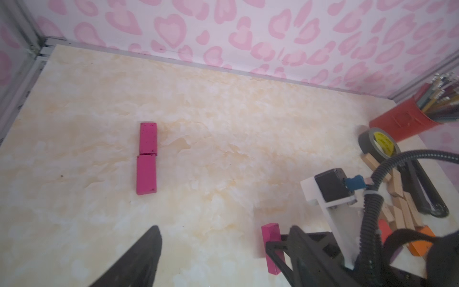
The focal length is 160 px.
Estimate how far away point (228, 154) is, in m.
0.34
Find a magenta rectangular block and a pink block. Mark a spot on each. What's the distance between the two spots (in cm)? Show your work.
Magenta rectangular block: at (149, 128), depth ≈ 30.2 cm
Pink block: at (147, 159), depth ≈ 27.6 cm
Difference across the image ≈ 5.4 cm
Depth difference = 30.2 − 27.6 = 2.6 cm
Distance = √(difference across the image² + depth difference²) = √(5.4² + 2.6²) = 6.0 cm
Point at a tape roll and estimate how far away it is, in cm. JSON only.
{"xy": [378, 140], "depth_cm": 48.0}
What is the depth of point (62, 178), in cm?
24.3
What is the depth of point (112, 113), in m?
0.31
